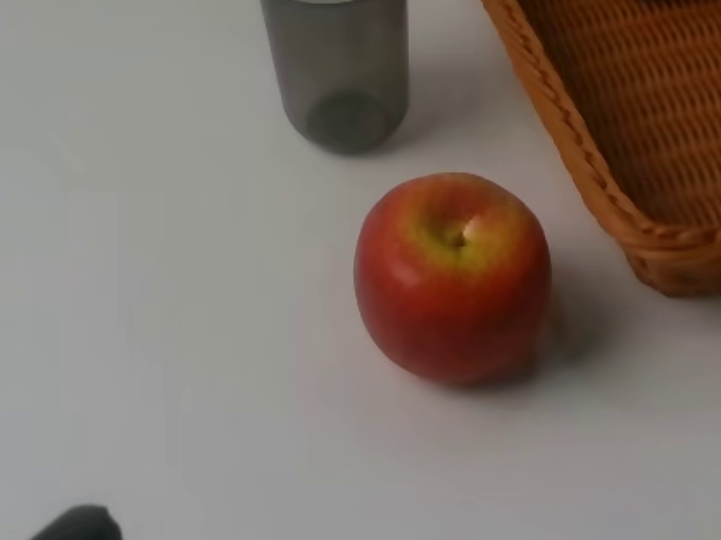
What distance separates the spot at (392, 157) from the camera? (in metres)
approximately 0.507m

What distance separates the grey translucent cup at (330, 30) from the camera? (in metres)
approximately 0.446m

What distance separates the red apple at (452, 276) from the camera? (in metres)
approximately 0.375m

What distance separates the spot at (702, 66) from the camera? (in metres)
approximately 0.518m

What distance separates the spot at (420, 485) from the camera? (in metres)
approximately 0.397m

